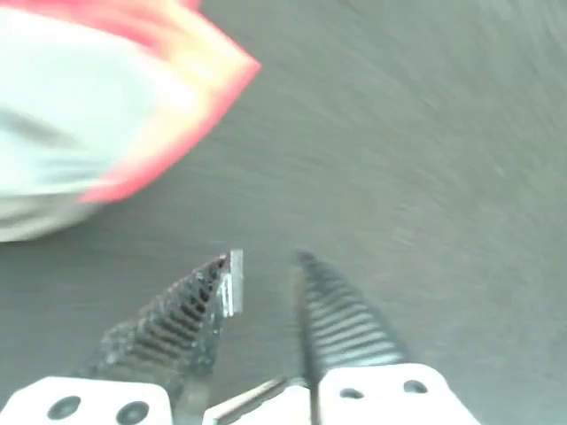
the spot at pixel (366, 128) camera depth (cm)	17.5
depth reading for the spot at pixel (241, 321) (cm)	19.8
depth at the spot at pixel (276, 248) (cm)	18.9
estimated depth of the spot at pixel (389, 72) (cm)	16.9
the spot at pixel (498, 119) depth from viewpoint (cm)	17.0
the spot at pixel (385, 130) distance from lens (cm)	17.4
